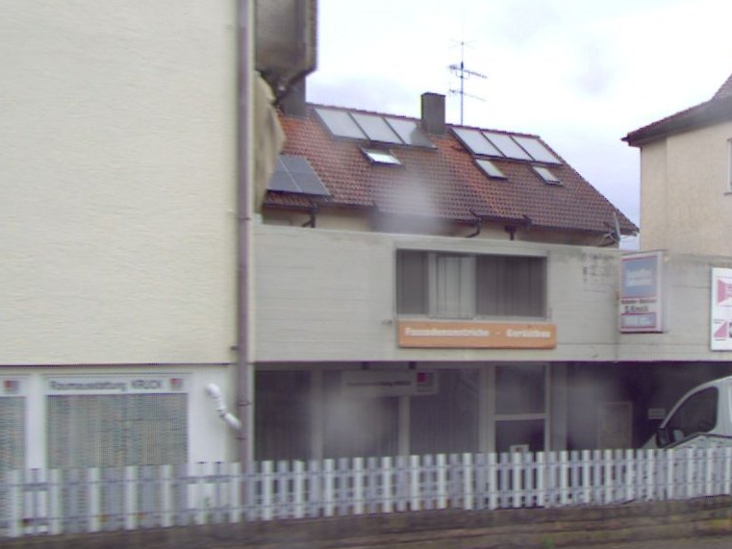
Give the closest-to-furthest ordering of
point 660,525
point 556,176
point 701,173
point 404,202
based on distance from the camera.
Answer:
1. point 660,525
2. point 701,173
3. point 404,202
4. point 556,176

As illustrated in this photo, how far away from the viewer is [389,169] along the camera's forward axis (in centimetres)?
3000

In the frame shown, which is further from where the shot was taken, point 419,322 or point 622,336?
point 622,336

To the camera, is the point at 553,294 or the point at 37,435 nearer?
the point at 37,435

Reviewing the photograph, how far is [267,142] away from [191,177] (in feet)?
2.94

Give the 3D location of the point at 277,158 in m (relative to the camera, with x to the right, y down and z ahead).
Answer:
(-0.84, -1.06, 9.37)

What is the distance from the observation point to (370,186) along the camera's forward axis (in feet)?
92.9

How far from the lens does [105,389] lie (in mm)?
8789

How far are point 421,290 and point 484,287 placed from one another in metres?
0.71

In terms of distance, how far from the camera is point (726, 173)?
70.2ft

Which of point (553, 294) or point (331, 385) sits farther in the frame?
point (331, 385)

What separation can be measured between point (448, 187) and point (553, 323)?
64.1ft

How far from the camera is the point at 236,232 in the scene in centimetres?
915

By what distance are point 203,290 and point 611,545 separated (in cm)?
436

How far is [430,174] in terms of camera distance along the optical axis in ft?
100

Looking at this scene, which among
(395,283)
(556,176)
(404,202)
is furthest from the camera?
(556,176)

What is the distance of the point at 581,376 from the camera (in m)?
13.4

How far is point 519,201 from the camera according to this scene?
30599mm

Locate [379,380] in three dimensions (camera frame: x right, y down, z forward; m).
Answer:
(0.17, 1.21, 11.25)

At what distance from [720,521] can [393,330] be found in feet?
12.2

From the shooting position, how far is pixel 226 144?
9.24m

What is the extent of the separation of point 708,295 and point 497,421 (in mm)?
3219

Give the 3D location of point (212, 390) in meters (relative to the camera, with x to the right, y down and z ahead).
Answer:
(-1.43, 1.05, 8.94)
